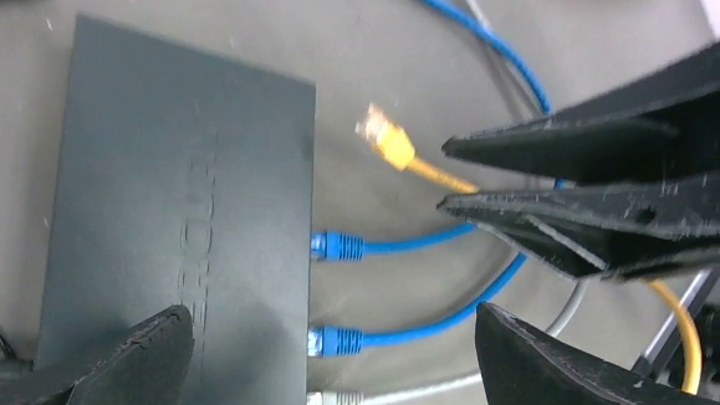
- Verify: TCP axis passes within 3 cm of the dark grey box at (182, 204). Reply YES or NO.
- NO.
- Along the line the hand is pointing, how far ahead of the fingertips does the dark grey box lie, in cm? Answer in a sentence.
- The gripper's remaining advance to be level with the dark grey box is 5.3 cm.
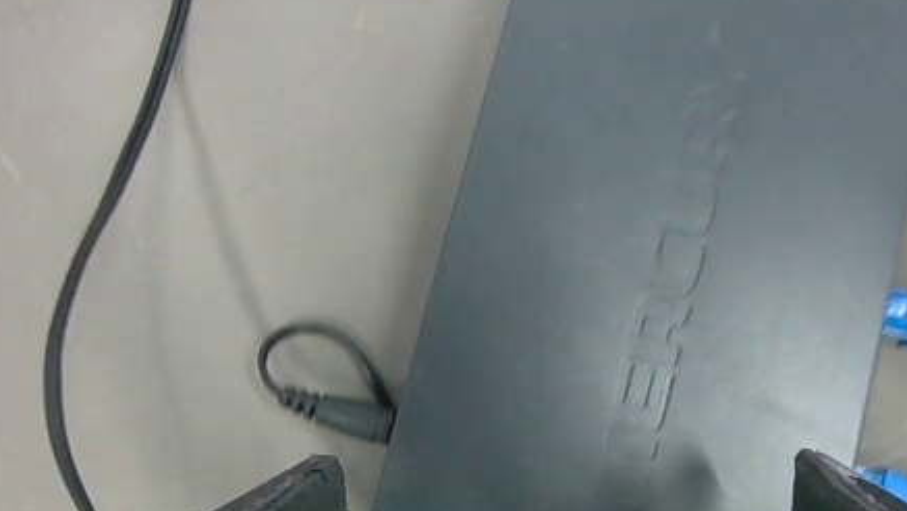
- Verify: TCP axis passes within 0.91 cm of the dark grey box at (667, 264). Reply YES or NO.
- NO.
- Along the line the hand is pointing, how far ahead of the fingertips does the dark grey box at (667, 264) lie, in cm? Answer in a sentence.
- The gripper's remaining advance to be level with the dark grey box at (667, 264) is 5.1 cm.
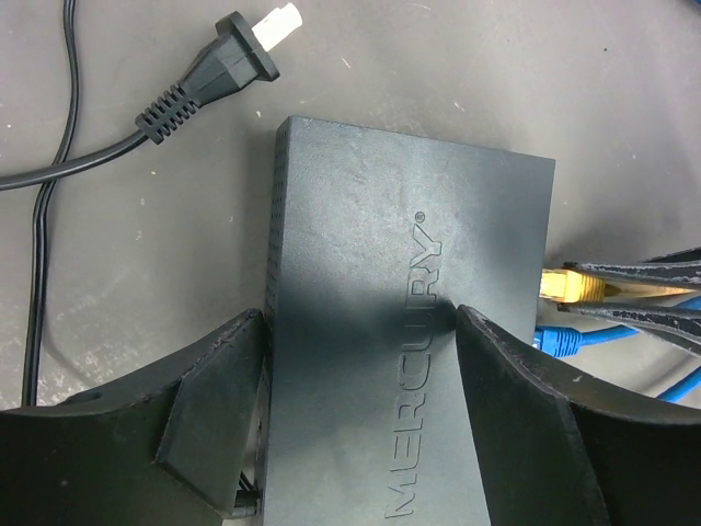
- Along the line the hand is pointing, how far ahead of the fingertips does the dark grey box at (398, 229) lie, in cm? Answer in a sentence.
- The gripper's remaining advance to be level with the dark grey box is 1.7 cm.
